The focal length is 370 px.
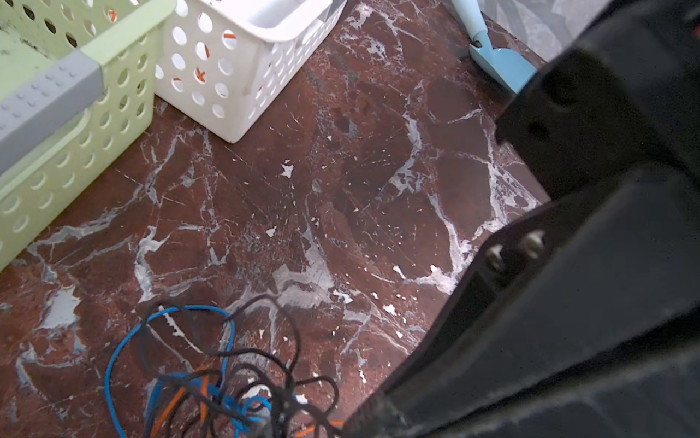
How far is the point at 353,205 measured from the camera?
0.878 feet

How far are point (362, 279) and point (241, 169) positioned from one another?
0.344 ft

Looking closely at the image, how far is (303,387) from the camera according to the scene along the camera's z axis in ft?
0.61

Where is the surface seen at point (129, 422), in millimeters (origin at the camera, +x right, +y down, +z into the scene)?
(-98, 85, 142)

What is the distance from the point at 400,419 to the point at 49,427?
0.15 meters

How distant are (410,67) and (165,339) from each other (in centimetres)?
33.4

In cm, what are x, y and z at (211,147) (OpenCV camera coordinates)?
(-9.4, -4.5, 23.7)

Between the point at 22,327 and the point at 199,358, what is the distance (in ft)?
0.27

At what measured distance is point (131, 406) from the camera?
0.14 meters

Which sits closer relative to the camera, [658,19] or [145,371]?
[658,19]

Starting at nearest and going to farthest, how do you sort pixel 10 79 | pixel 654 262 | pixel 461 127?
pixel 654 262 → pixel 10 79 → pixel 461 127

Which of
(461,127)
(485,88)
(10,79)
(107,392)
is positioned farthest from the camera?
(485,88)

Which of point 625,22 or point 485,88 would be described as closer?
point 625,22

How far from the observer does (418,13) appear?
0.46 m

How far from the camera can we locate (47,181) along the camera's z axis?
14.5cm

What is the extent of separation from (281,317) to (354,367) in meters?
0.05

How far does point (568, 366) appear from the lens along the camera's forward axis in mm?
73

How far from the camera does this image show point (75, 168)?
0.531ft

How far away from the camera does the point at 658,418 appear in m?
0.07

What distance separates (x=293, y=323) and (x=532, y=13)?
0.57 metres

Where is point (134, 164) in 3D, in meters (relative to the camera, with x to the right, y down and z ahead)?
(-0.131, -0.031, 0.205)

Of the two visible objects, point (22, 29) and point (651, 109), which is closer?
point (651, 109)

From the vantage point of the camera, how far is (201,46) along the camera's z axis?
196mm
